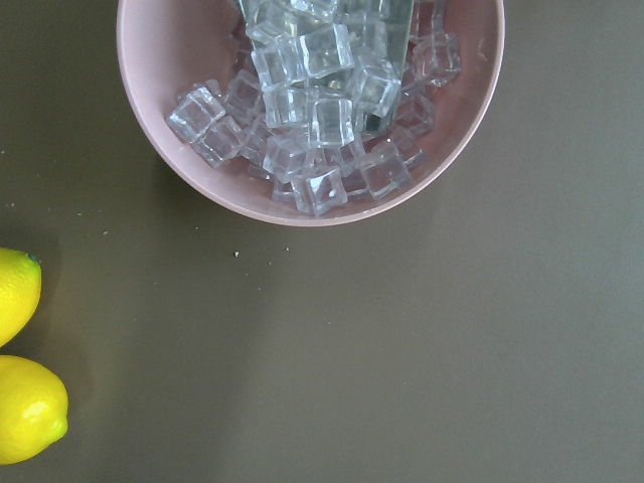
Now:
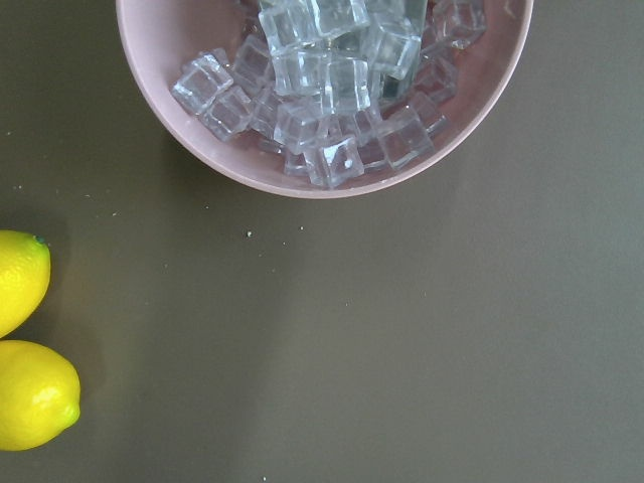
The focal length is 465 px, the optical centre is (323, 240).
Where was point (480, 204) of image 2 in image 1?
[456, 229]
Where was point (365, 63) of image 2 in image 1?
[350, 102]
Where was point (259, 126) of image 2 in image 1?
[248, 154]
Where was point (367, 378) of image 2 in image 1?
[348, 394]
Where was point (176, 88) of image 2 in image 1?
[171, 117]
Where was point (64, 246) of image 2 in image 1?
[55, 262]
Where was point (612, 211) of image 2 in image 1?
[578, 238]
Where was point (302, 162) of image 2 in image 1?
[289, 189]
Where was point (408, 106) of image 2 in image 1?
[389, 139]
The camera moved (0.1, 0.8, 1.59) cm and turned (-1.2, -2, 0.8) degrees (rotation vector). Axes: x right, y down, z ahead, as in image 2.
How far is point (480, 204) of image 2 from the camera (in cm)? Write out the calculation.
Match in image 1: (456, 229)
Lens distortion: small
Corrected for the turn = (456, 229) rotated by (1.2, 2, -0.8) degrees = (474, 217)
Disparity in y = 217 - 204 = 13 px
Pixels from centre = 217 - 240 = -23 px
Depth = (focal length * move down - pixels from centre * move ahead) / disparity = (465 * 0.8 - (-23) * 1.59) / 13 = (372 - (-36.57)) / 13 = 408.57 / 13 = 31.4 cm
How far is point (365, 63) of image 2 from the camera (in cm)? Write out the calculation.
Match in image 1: (350, 102)
Lens distortion: small
Corrected for the turn = (350, 102) rotated by (1.2, 2, -0.8) degrees = (365, 90)
Disparity in y = 90 - 63 = 27 px
Pixels from centre = 90 - 240 = -150 px
Depth = (focal length * move down - pixels from centre * move ahead) / disparity = (465 * 0.8 - (-150) * 1.59) / 27 = (372 - (-238.5)) / 27 = 610.5 / 27 = 22.6 cm
